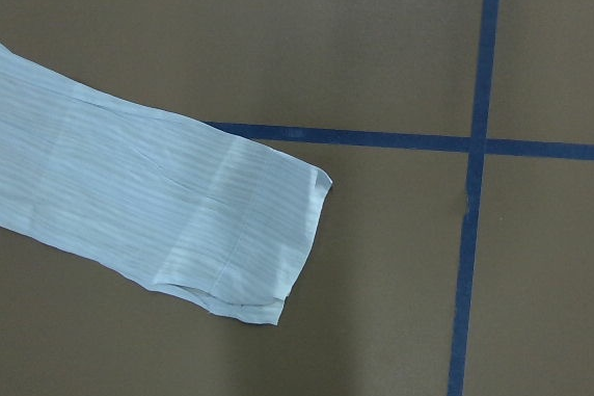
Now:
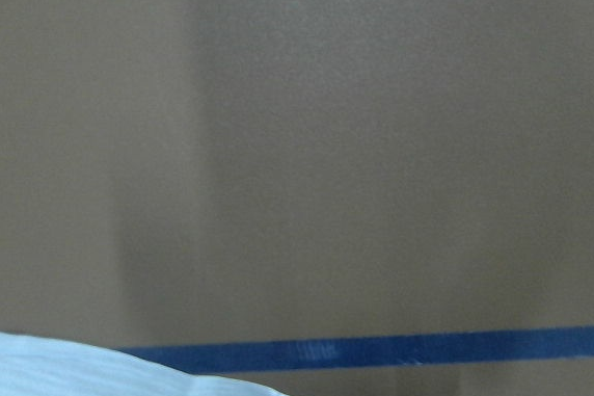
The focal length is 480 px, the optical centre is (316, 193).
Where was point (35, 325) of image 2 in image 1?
[166, 108]
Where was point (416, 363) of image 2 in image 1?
[339, 145]
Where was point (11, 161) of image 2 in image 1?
[167, 30]
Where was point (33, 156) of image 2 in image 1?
[178, 28]
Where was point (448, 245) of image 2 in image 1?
[360, 91]
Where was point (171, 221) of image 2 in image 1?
[236, 66]
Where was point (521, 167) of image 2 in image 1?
[398, 58]
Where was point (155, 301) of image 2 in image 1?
[223, 103]
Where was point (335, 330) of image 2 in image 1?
[304, 125]
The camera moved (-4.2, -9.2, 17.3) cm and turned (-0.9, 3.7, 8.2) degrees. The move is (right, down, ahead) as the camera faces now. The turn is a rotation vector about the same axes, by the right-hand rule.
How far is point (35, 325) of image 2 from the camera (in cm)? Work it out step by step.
Match in image 1: (166, 108)
Lens distortion: small
With the camera's turn undone = (166, 108) rotated by (0.9, -3.7, -8.2) degrees = (119, 123)
Disparity in y = 123 - 325 = -202 px
Pixels from centre = 123 - 193 = -70 px
Depth = (focal length * move down - pixels from centre * move ahead) / disparity = (480 * (-9.2) - (-70) * 17.3) / (-202) = (-4416 - (-1211)) / (-202) = -3205 / (-202) = 15.9 cm
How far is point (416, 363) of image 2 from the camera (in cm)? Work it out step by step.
Match in image 1: (339, 145)
Lens distortion: small
With the camera's turn undone = (339, 145) rotated by (0.9, -3.7, -8.2) degrees = (300, 137)
Disparity in y = 137 - 363 = -226 px
Pixels from centre = 137 - 193 = -56 px
Depth = (focal length * move down - pixels from centre * move ahead) / disparity = (480 * (-9.2) - (-56) * 17.3) / (-226) = (-4416 - (-968.8)) / (-226) = -3447.2 / (-226) = 15.3 cm
